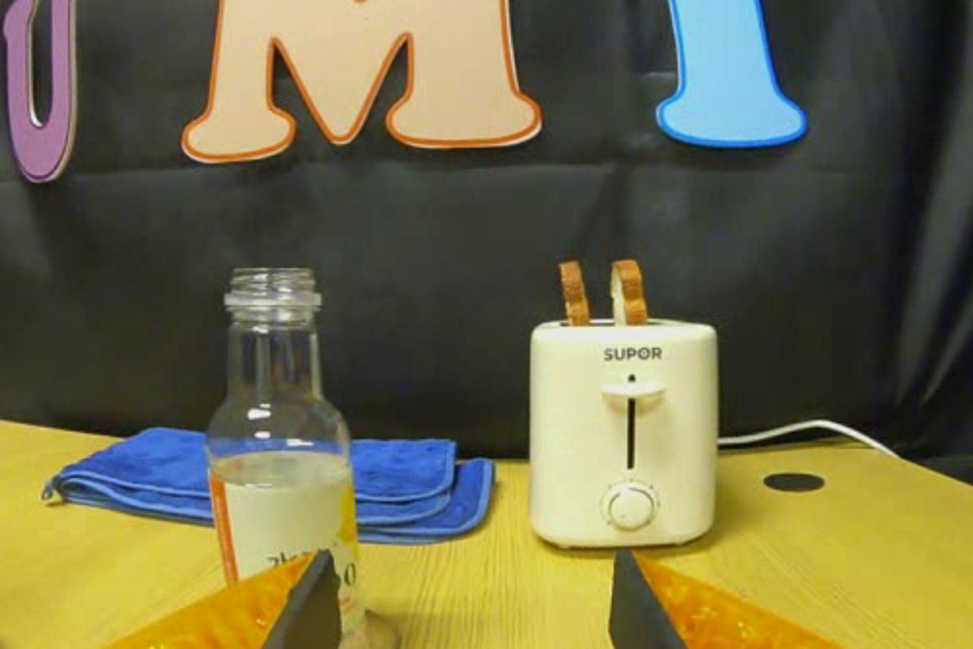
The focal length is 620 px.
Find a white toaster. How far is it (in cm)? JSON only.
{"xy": [620, 430], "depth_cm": 36.7}
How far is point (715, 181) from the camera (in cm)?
57.8
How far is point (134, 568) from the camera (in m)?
0.321
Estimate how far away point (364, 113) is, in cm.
59.5
